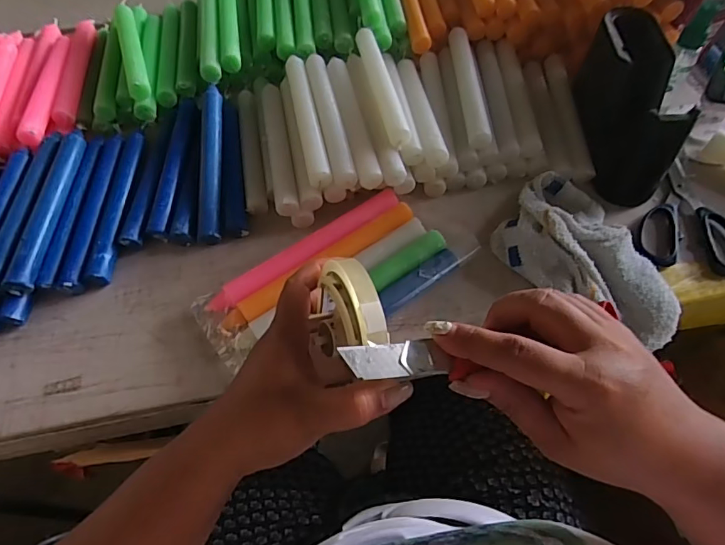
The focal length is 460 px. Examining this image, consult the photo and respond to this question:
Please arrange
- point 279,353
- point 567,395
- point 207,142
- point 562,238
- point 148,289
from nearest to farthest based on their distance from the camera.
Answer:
point 567,395 → point 279,353 → point 562,238 → point 148,289 → point 207,142

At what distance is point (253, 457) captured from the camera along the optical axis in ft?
0.800

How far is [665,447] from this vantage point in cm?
21.9

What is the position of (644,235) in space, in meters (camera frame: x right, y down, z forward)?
(0.272, -0.036, 0.449)

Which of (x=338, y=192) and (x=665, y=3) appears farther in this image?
(x=665, y=3)

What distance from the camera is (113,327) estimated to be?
1.397 feet

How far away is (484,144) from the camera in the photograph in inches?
18.28

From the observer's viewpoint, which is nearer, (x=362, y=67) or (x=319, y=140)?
(x=319, y=140)

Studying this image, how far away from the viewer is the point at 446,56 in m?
0.570

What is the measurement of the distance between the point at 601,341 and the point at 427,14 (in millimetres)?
498

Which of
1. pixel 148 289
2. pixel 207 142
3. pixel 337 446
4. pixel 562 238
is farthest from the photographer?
pixel 337 446

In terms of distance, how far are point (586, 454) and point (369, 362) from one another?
0.112 metres

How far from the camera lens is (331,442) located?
1.099m

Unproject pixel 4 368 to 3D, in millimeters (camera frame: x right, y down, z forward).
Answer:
(-313, 84, 407)

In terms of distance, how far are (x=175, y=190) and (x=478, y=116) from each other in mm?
320

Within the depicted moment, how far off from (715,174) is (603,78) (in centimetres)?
17.1

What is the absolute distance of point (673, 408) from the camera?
0.227m

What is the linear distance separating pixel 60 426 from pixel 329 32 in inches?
19.62

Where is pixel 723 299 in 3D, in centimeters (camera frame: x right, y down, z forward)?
(32.8, 2.5, 42.2)

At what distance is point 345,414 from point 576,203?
350mm

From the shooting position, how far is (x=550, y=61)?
0.572 m

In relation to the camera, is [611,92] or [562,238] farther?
[611,92]

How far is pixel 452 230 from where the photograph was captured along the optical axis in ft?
1.473
